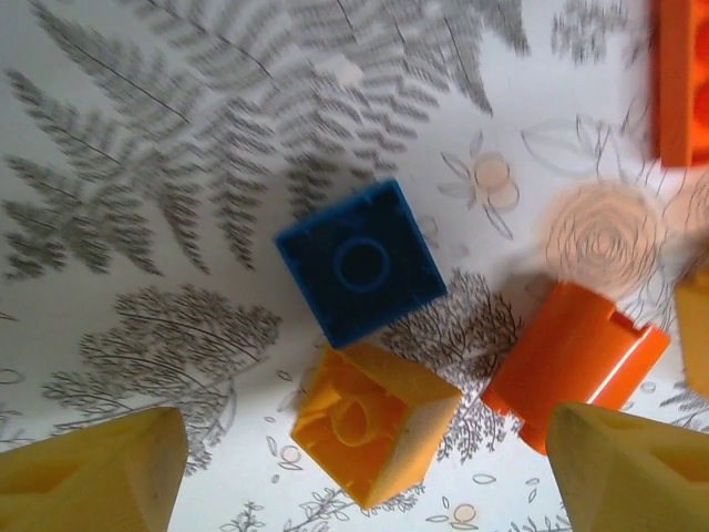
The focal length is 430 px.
How wide is the yellow-orange lego at x=378, y=410, so I know how far to open the claw? A rough figure will do. Say it as you would aloud.
=> Forty-one millimetres.
is the blue brick over 10 millimetres wide
True or false?
=> True.
How far back from the lens is the blue brick? A rough figure will do. Say it as you would aloud.
=> One hundred six millimetres.
How far does the yellow-orange lego at x=378, y=410 lie from the point of view of this shot? A rough figure will do. Say it as you would aloud.
=> One hundred twelve millimetres.
